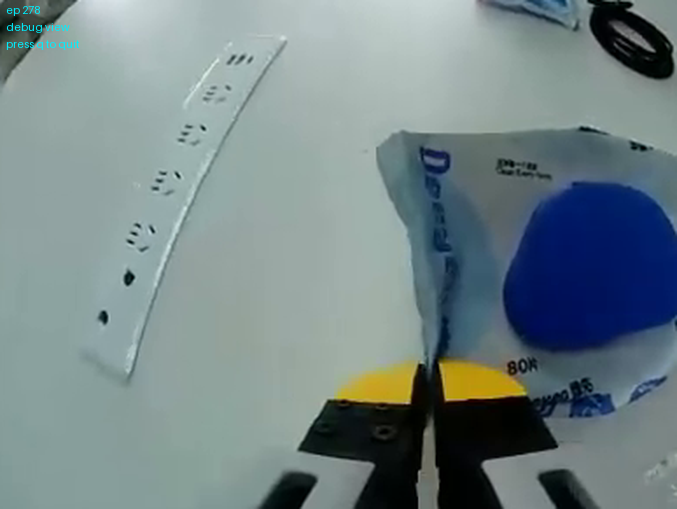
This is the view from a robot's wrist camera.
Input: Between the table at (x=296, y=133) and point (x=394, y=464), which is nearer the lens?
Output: point (x=394, y=464)
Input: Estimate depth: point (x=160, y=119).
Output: 271 mm
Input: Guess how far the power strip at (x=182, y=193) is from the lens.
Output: 237 mm
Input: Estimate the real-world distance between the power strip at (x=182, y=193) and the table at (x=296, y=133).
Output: 90 mm
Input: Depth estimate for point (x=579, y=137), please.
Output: 130 mm
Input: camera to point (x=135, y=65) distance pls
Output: 315 mm
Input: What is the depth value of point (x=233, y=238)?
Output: 218 mm
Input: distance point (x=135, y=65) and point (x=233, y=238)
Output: 262 mm
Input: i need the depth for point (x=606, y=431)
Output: 141 mm
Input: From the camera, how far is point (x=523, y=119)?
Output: 220 mm
